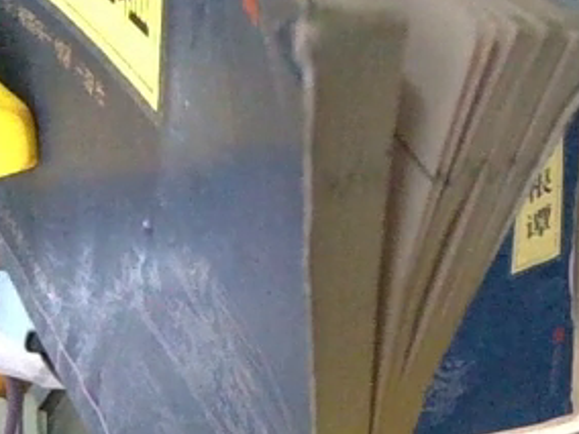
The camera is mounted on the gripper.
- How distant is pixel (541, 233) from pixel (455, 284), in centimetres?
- about 31.3 centimeters
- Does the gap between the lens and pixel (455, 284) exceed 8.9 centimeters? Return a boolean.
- false
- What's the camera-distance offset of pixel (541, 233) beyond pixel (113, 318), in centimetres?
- about 20.8 centimeters
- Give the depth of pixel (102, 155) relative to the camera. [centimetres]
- about 15.1 centimeters
